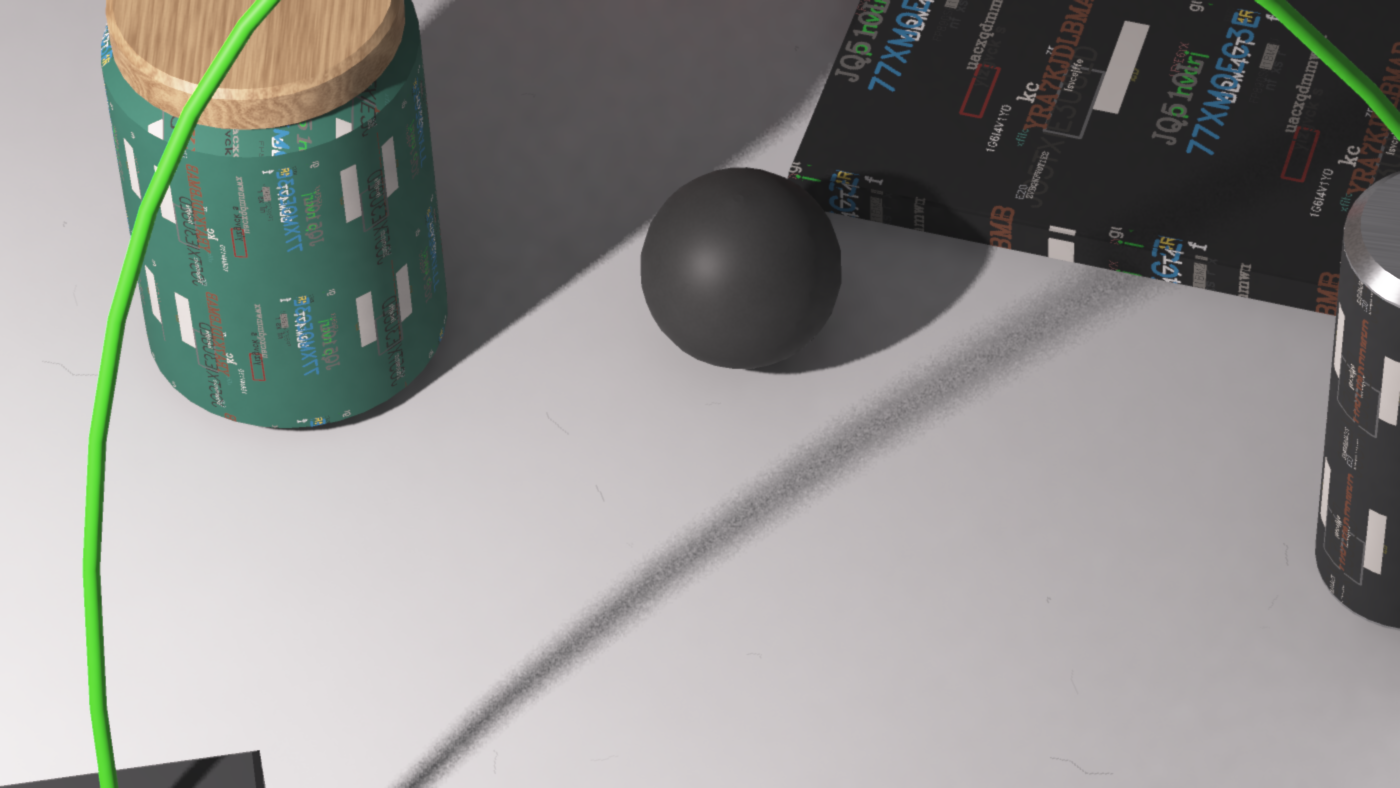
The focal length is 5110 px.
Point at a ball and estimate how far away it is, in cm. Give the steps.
Location: (741, 268)
Opposite edges: (740, 167), (740, 368)
Size in the image = 368 - 167 = 201 px
Physical size ≈ 5.6 cm
Depth = focal length · physical size / size in the image = 5110 · 5.6 / 201 = 142.4 cm
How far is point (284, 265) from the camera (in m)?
1.382
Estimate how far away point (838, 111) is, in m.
1.498
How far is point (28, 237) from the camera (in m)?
1.492
